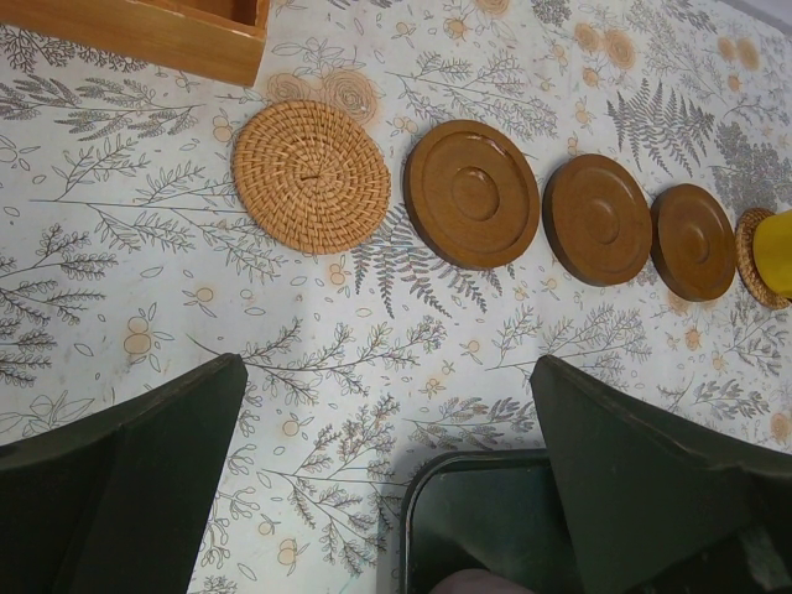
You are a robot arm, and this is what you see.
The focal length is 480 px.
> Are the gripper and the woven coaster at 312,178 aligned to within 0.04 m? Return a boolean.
false
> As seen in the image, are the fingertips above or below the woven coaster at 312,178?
below
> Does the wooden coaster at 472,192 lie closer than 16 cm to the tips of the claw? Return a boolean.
false
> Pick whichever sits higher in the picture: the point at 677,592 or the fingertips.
the fingertips
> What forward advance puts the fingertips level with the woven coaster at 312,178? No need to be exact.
17 cm
